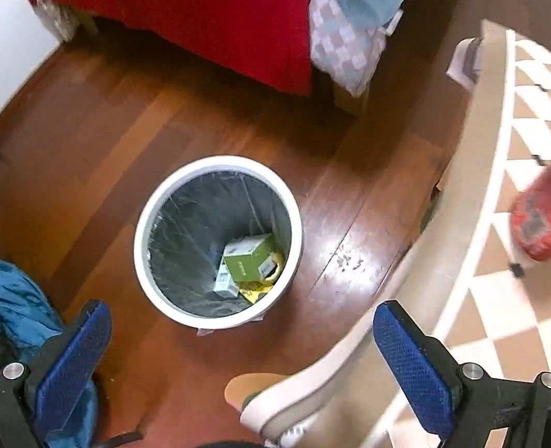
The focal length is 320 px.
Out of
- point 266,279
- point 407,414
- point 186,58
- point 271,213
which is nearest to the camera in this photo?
point 407,414

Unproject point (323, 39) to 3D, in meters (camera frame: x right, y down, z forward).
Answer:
(0.098, -0.345, 0.524)

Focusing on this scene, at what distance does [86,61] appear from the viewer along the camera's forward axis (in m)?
1.12

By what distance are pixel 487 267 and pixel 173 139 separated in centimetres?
84.6

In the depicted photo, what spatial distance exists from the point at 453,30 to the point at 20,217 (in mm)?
1712

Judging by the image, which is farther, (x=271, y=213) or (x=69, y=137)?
(x=69, y=137)

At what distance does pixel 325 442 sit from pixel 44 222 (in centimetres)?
102.6

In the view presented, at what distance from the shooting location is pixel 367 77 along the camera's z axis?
0.56m

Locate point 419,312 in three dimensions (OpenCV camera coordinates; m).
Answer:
(0.105, 0.064, 0.208)

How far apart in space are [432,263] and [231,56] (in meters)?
0.73

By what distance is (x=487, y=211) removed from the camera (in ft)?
0.74

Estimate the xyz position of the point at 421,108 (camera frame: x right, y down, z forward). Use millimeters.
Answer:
(412, -310, 776)

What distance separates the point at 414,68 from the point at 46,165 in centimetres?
129.6

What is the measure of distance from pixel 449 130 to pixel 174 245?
736 millimetres

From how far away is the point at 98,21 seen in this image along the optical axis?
1.21 metres

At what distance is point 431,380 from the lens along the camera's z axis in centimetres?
6.9

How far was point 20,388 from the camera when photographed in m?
0.05

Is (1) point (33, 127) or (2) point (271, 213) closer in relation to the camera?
(2) point (271, 213)

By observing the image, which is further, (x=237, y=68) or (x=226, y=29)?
(x=237, y=68)

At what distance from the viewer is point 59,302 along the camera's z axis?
2.381 ft

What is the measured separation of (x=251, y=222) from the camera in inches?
24.44

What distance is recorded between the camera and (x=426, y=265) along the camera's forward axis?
0.22m

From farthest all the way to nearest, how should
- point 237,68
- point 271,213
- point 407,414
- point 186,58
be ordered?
point 186,58
point 237,68
point 271,213
point 407,414
